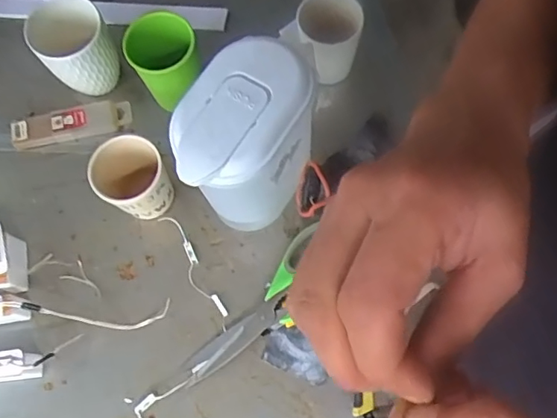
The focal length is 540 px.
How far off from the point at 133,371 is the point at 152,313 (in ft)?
0.201

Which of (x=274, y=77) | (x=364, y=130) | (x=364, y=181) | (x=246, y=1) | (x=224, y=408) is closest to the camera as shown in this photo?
(x=364, y=181)

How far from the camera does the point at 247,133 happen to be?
0.434m

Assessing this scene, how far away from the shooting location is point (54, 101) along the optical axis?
65.5cm

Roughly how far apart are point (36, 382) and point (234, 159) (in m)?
0.339

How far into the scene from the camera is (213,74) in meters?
0.443

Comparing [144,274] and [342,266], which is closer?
[342,266]

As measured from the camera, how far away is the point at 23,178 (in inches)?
25.76

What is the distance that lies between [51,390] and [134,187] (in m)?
0.226

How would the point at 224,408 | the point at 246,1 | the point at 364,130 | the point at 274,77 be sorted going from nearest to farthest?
the point at 274,77 → the point at 224,408 → the point at 364,130 → the point at 246,1

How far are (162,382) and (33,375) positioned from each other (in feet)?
0.442

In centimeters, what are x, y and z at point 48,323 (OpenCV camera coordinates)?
(-24.5, 12.2, 58.4)

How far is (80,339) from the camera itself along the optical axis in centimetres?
56.8

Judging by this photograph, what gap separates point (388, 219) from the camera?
0.173m

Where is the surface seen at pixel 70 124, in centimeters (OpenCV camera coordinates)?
(-24.5, -10.0, 64.6)

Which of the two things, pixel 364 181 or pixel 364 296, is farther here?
pixel 364 181

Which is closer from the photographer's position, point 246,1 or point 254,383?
point 254,383

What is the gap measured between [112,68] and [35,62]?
0.101m

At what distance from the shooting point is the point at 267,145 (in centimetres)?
43.7

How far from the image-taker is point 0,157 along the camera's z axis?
26.02 inches

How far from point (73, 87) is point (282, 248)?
12.33 inches

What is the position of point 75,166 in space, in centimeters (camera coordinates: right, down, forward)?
(-23.9, -5.0, 64.5)

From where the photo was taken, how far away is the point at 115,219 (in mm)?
620
